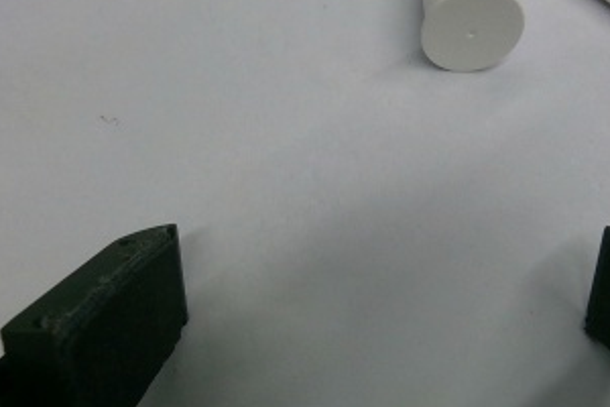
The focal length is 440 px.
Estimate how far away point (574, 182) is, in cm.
11.2
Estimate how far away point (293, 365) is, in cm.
9.3
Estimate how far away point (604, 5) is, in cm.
14.2
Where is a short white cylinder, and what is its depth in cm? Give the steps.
Pixel: (474, 15)
Endpoints: (425, 20), (523, 20)
Span in pixels = 523 - 425 = 98 px
Physical span: about 2.5 cm
Depth = focal length * physical span / span in pixels = 440 * 2.5 / 98 = 11.2 cm
